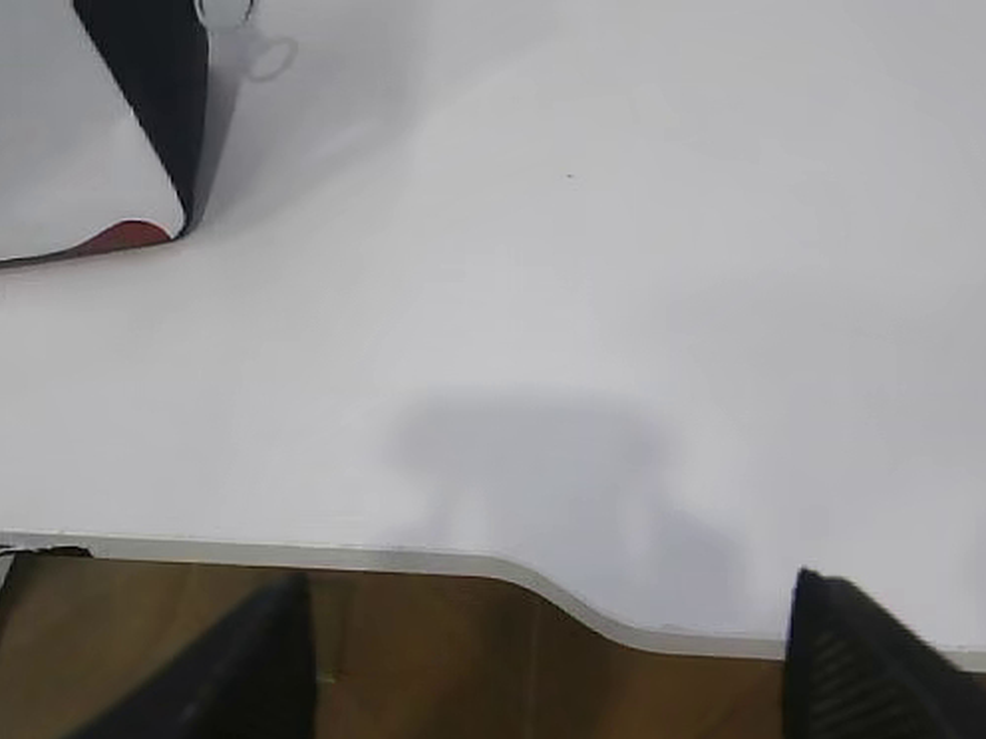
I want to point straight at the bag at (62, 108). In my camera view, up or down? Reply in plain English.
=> Go up to aim at the bag.
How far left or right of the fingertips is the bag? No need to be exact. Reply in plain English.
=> That's 18 centimeters left.
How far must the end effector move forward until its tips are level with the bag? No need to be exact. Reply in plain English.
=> About 29 centimeters.
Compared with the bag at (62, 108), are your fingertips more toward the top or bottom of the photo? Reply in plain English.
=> The fingertips are closer to the bottom edge than the bag at (62, 108).
